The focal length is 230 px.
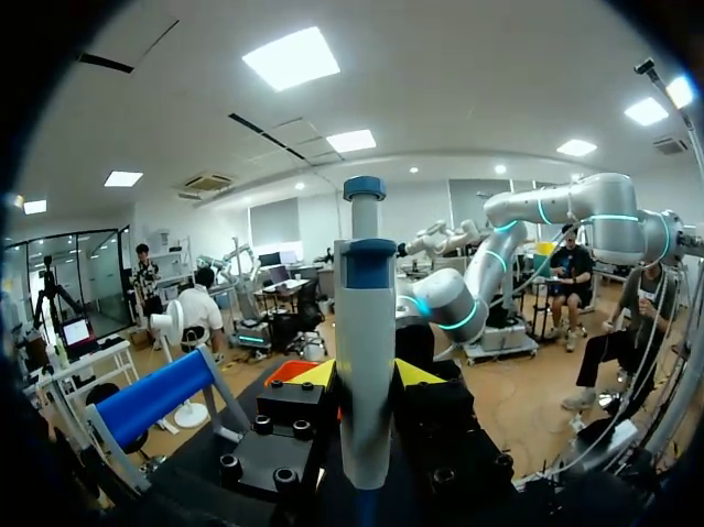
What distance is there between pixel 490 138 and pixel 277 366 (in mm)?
3763

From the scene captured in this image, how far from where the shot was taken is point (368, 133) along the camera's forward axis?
2.705 m

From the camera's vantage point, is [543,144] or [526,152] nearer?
[543,144]

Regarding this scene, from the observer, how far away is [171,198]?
3.642 meters

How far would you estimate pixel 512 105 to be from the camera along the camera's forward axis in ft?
5.461

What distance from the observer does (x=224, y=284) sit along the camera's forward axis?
10.678 feet

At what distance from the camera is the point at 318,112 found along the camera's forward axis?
7.021 feet

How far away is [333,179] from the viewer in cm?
456.4

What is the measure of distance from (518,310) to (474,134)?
244.9 cm

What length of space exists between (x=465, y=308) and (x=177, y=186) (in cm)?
458.5

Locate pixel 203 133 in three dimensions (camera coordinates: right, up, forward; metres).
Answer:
(-1.685, 1.478, 1.937)

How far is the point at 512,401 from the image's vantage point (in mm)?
1193

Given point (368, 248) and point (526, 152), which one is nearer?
point (368, 248)

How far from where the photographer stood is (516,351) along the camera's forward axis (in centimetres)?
170.9

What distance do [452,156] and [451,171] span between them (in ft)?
2.948

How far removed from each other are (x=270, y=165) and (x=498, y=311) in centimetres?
381.0

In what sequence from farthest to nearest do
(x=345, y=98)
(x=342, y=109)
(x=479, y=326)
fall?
1. (x=342, y=109)
2. (x=345, y=98)
3. (x=479, y=326)

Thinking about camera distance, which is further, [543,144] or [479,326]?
[543,144]

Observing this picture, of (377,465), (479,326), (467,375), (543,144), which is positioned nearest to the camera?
(377,465)

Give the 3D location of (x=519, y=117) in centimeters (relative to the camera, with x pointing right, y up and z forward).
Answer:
(199.4, 183.6, 187.6)

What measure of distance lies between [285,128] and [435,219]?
12.253 feet

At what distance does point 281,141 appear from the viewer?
268.5 centimetres

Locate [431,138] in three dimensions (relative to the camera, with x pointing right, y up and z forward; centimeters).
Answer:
(112.8, 185.1, 292.4)
